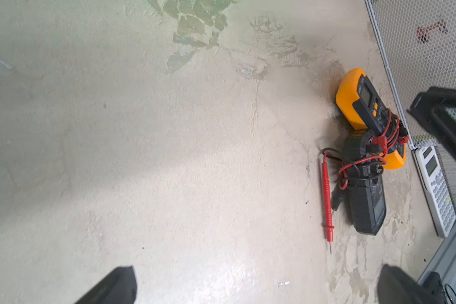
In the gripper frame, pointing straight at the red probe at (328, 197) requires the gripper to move down.
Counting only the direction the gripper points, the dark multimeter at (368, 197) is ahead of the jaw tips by 18 cm.
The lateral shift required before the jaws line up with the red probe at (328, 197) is 9 cm right.
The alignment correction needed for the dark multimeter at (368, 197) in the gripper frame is 13 cm right and 11 cm down.
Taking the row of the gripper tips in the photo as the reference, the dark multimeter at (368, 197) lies above it.
